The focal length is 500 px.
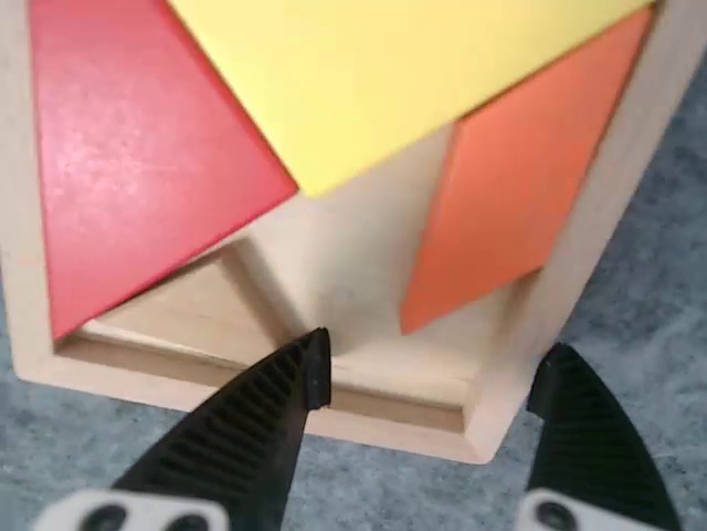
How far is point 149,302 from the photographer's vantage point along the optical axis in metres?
0.115

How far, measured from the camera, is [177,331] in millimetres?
119

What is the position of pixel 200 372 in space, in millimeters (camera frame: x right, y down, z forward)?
(-38, 29, 128)

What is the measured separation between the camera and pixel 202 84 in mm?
94

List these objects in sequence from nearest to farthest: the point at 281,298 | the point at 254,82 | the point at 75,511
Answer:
the point at 75,511 → the point at 254,82 → the point at 281,298

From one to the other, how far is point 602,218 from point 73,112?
0.107 meters

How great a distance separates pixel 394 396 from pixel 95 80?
100 mm

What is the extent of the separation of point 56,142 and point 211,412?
0.198 ft

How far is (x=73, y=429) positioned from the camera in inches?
5.65

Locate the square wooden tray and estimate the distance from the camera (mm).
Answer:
(376,412), 132 mm

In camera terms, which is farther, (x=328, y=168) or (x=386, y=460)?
(x=386, y=460)

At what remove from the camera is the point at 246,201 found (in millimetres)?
103

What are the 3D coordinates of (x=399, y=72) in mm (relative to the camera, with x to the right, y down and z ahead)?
(9, -34, 91)

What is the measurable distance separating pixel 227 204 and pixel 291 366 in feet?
0.123

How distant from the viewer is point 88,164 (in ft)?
0.330

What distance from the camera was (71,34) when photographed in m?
0.090

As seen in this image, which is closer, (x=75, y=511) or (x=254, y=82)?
(x=75, y=511)

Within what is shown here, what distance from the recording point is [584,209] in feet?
0.337
